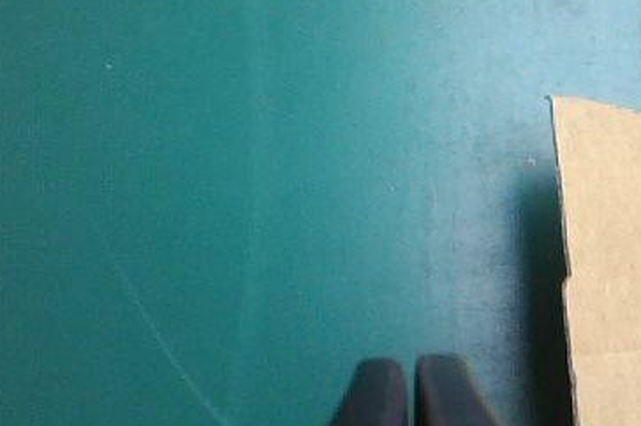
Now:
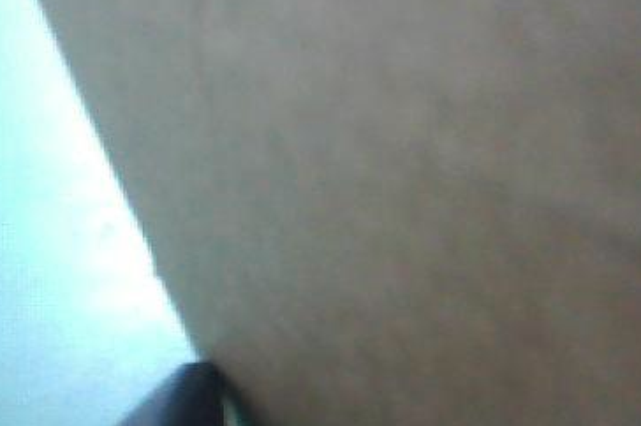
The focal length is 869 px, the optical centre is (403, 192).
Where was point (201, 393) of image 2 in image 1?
on the gripper
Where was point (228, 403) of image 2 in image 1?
on the gripper
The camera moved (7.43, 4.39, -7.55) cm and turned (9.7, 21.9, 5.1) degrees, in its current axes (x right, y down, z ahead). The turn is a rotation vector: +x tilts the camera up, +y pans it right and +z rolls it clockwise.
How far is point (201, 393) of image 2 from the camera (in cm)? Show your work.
In image 1: it moves with the camera, so can't triangulate
Estimated depth ~ 10.5 cm
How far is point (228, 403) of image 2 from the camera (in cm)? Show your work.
In image 1: it moves with the camera, so can't triangulate
Estimated depth ~ 11.9 cm
